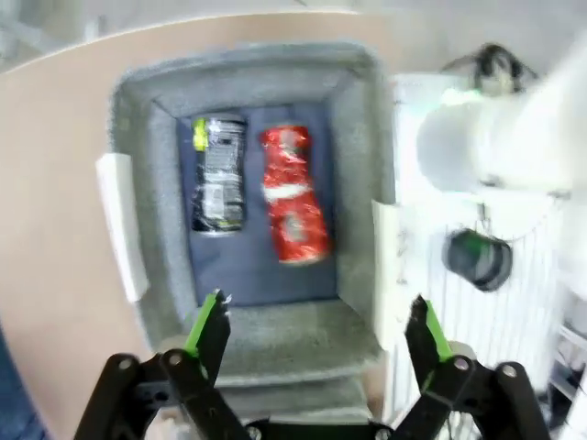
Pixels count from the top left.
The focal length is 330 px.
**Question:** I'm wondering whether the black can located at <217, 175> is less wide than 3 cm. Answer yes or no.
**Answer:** no

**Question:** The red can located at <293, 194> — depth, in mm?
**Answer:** about 301 mm

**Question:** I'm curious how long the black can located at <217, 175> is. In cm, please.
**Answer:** about 10.5 cm

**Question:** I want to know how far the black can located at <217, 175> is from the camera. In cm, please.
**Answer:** about 29.7 cm

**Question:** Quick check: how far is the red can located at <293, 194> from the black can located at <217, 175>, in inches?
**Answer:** about 2.8 in

